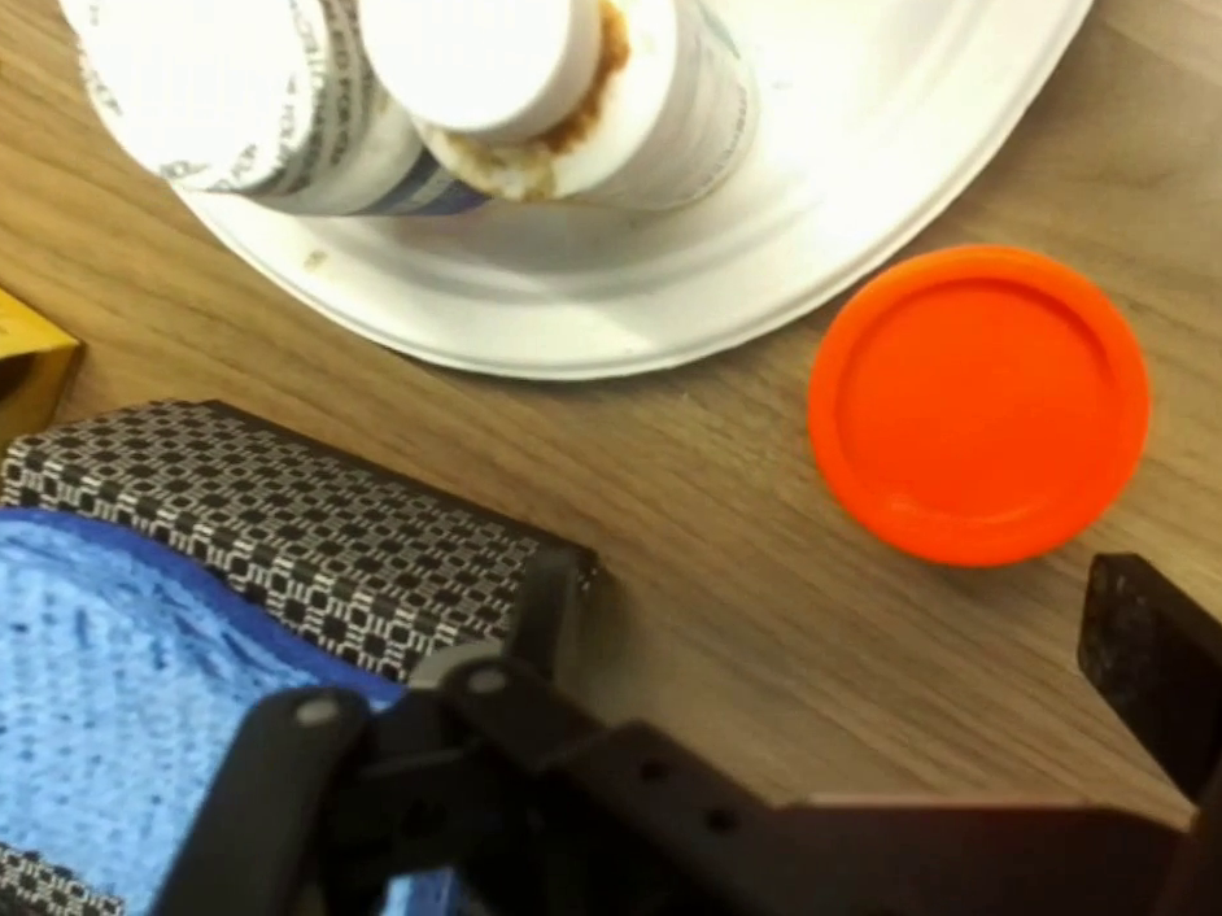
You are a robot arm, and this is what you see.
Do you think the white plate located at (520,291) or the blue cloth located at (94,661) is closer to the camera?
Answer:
the blue cloth
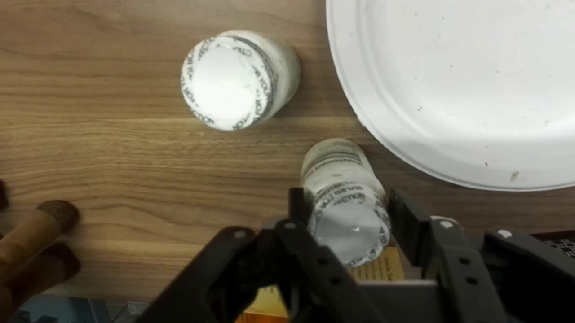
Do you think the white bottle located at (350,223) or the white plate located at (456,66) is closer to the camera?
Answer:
the white bottle
